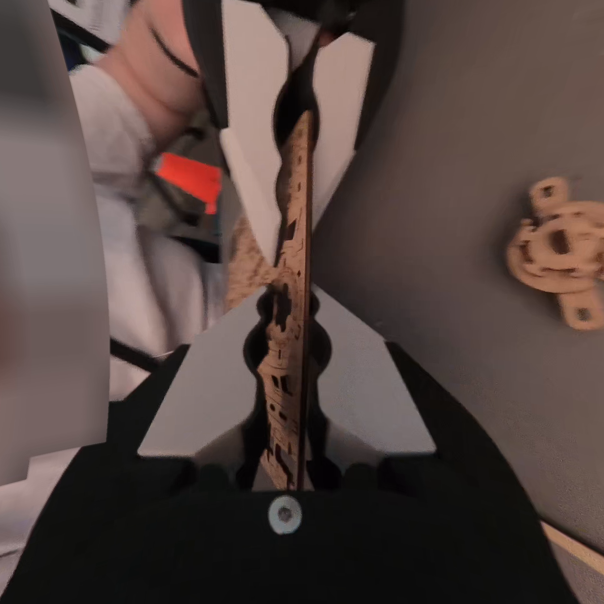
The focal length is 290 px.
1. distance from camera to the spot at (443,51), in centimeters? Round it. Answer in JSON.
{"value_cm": 16}
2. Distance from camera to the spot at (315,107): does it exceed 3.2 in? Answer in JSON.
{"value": true}
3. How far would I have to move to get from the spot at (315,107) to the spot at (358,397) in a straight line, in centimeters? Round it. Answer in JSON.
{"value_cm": 12}
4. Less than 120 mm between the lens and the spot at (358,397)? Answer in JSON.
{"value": true}
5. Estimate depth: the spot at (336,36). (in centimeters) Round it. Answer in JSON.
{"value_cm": 13}
